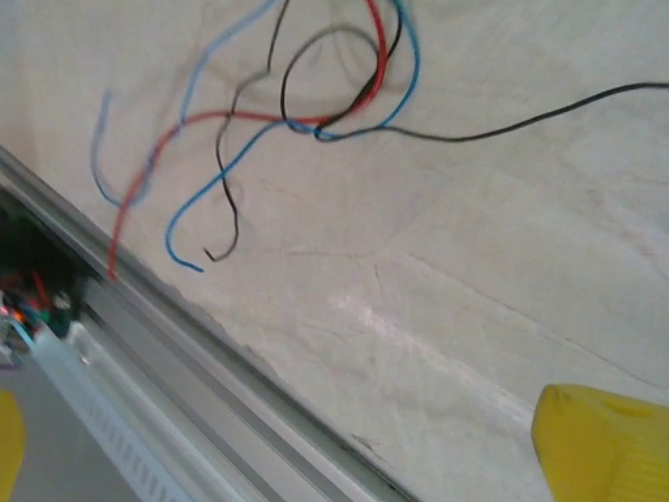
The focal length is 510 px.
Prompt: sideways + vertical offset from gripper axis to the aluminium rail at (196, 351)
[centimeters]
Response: 4.7 cm left, then 14.1 cm down.

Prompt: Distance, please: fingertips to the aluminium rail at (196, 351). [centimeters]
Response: 23.6 cm.

